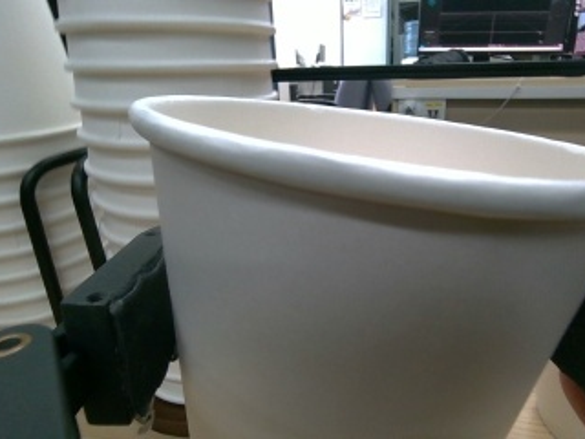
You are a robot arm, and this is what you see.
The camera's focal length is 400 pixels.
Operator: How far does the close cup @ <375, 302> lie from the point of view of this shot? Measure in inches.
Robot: 1.9 in.
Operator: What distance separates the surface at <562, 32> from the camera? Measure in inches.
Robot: 61.6 in.
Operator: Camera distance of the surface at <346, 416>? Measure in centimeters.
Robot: 5.7 cm.
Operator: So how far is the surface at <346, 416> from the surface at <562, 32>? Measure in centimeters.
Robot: 204.6 cm.
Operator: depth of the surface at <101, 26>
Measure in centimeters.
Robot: 13.8 cm.
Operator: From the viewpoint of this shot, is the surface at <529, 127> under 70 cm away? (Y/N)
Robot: N.
